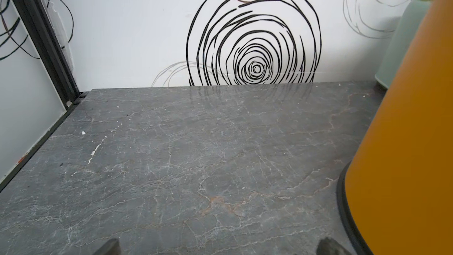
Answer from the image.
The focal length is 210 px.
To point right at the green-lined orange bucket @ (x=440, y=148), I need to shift 14.1 centimeters right and 1.6 centimeters up.
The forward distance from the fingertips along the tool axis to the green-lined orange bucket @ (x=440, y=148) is 5.1 centimeters.
